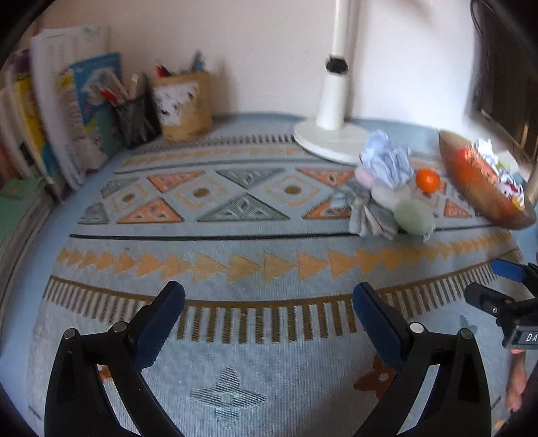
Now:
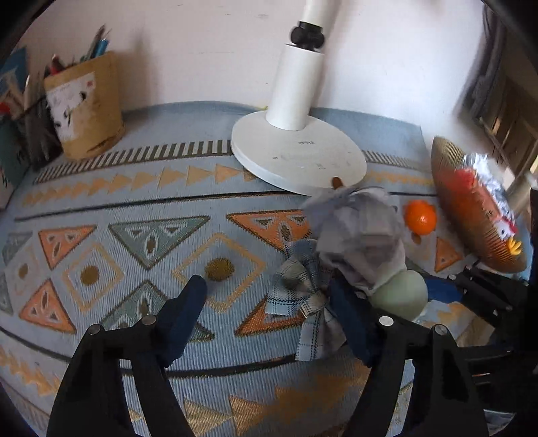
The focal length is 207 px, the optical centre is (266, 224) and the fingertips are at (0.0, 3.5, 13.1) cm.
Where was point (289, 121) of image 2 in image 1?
[331, 123]
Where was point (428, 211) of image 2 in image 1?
[432, 174]
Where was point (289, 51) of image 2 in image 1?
[326, 76]
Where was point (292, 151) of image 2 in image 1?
[335, 140]
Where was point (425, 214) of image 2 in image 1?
[430, 176]
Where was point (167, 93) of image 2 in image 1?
[244, 104]
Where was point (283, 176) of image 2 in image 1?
[329, 151]
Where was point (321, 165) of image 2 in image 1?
[356, 148]
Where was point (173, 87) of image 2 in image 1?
[249, 100]
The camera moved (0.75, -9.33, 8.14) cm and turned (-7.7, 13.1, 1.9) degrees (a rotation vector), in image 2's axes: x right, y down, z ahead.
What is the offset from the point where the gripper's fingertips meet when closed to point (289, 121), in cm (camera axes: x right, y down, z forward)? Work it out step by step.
Match in image 1: (331, 123)
Lens distortion: too large to triangulate
Depth by eye ≈ 20.9 cm
Right of the camera ≈ 2.5 cm
Down from the camera ≈ -11.4 cm
Offset = (right, down, depth) - fingertips = (2.5, -11.4, 20.9) - (0.0, 3.5, 13.1) = (2.5, -14.9, 7.8) cm
Between the fingers? no
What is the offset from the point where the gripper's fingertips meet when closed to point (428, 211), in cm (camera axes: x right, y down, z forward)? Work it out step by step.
Match in image 1: (432, 174)
Lens distortion: too large to triangulate
Depth by eye ≈ 16.4 cm
Right of the camera ≈ 16.6 cm
Down from the camera ≈ -1.4 cm
Offset = (right, down, depth) - fingertips = (16.6, -1.4, 16.4) - (0.0, 3.5, 13.1) = (16.6, -4.9, 3.3) cm
Between the fingers? no
